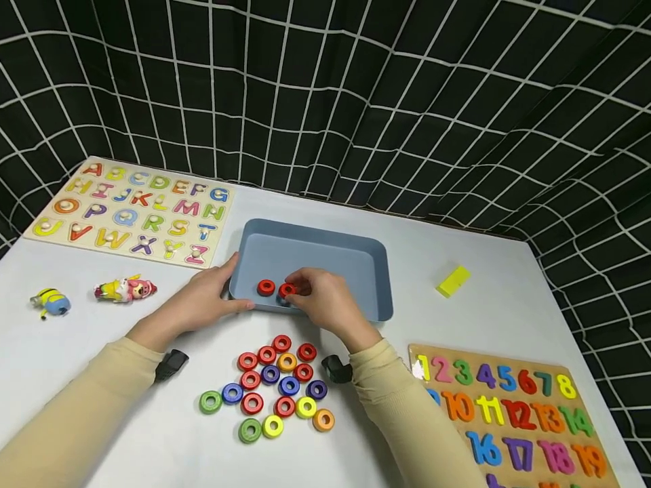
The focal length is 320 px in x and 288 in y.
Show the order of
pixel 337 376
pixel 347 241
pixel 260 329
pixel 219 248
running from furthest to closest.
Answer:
1. pixel 347 241
2. pixel 219 248
3. pixel 260 329
4. pixel 337 376

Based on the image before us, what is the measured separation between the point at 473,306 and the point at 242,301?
443 millimetres

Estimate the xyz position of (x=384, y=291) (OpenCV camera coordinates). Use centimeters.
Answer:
(10.6, 9.4, 59.4)

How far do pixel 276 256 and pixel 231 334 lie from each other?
0.566 ft

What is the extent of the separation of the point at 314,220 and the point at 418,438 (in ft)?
1.39

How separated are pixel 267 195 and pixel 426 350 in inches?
17.15

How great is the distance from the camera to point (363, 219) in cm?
70.1

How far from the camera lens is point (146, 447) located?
1.256ft

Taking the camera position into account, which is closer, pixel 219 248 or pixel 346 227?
pixel 219 248

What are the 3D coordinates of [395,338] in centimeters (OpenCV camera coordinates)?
(11.6, 17.5, 55.1)

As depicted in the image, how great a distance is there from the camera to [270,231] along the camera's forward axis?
60.2 centimetres

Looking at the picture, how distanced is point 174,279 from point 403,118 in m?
0.47

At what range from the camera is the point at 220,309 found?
0.42 metres

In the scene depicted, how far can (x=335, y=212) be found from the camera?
0.69 meters

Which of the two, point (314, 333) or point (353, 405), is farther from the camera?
point (314, 333)

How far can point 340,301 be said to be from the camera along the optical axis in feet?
1.40

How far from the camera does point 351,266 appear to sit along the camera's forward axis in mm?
610

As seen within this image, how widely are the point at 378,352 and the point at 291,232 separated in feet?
1.01

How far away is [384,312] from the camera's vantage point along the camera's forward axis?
0.57 metres

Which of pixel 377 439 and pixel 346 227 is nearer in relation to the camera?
pixel 377 439

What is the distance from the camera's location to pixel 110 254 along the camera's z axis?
1.623ft

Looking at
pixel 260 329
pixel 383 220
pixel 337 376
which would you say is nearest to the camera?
pixel 337 376

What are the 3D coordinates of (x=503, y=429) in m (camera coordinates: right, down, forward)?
(0.259, 0.302, 0.499)
